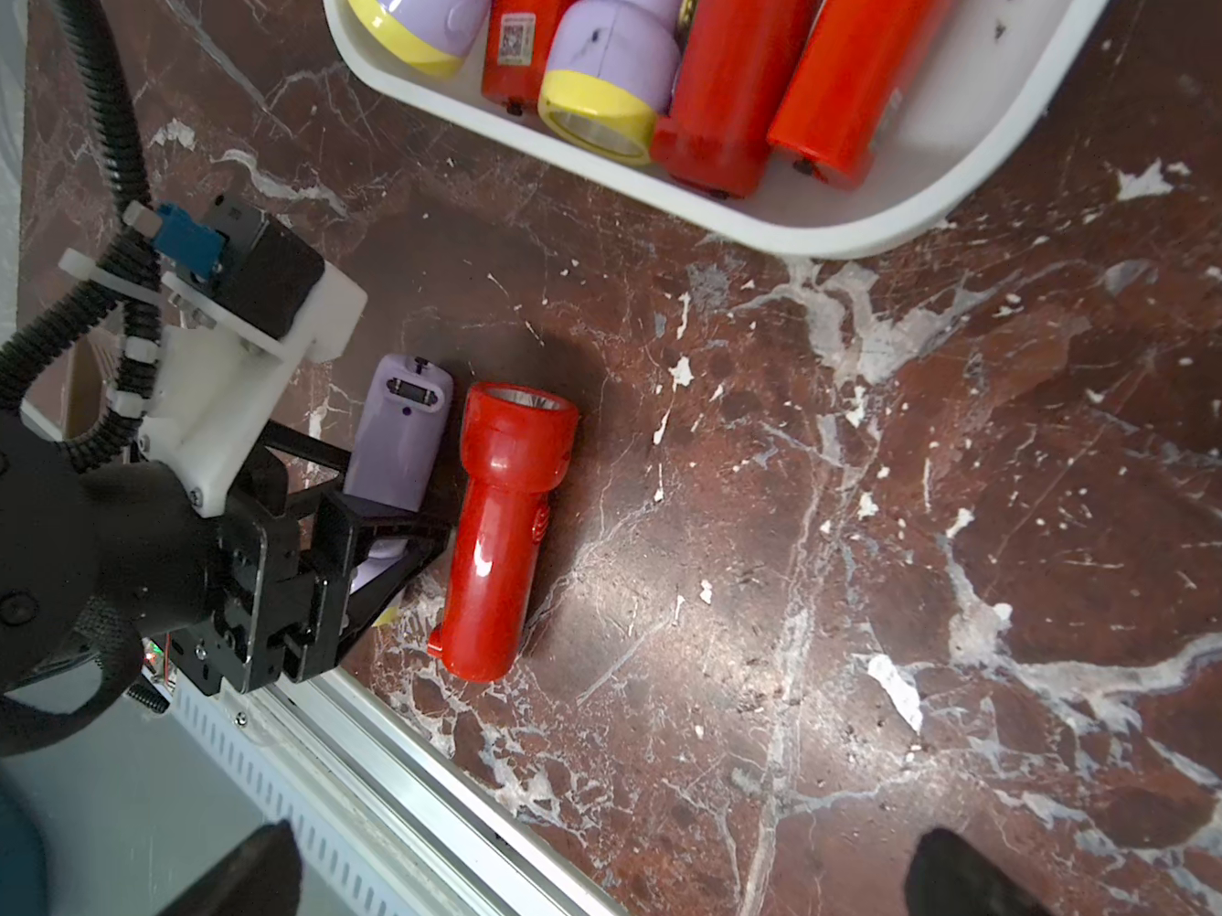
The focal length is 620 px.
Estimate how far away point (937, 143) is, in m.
0.193
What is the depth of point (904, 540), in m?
0.211
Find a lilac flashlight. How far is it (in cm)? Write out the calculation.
Pixel: (614, 49)
Opposite edges: (558, 28), (679, 60)
Span in the image = √((679 - 558)² + (60 - 28)²) = 125 px
Real span ≈ 4.0 cm
Distance from the camera = focal length · real span / span in the image = 620 · 4.0 / 125 = 19.8 cm
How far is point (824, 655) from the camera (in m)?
0.228
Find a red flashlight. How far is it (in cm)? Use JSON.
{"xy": [517, 434], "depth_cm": 23.6}
